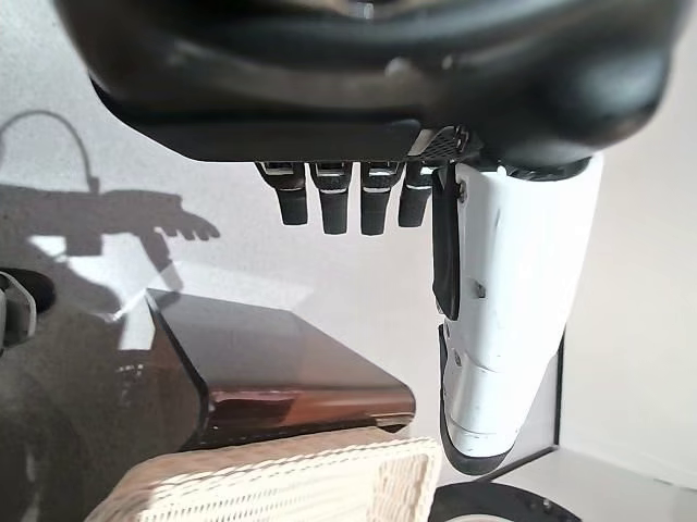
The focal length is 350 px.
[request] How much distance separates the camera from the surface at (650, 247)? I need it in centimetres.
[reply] 123.5 cm
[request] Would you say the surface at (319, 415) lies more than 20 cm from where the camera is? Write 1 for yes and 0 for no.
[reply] 1
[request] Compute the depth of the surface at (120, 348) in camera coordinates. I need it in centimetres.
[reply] 52.5 cm
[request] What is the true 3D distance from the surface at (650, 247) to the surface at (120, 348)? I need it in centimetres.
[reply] 156.7 cm
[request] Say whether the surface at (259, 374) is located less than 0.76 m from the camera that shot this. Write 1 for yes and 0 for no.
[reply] 1
